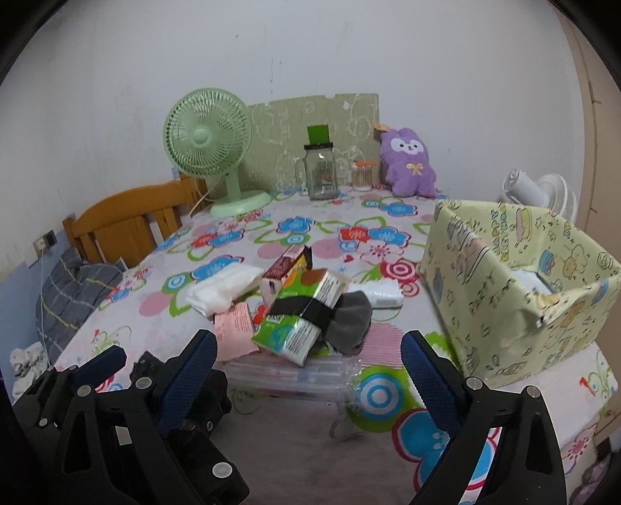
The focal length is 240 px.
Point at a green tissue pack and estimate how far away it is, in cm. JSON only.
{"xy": [299, 311], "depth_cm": 16.8}
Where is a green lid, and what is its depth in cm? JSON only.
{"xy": [318, 134], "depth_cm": 50.6}
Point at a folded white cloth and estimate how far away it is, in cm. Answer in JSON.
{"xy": [223, 289], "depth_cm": 24.9}
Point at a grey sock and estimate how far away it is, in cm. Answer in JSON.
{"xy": [347, 315], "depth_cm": 18.7}
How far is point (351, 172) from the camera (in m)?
0.622
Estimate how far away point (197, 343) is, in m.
0.095
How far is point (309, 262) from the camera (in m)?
0.271
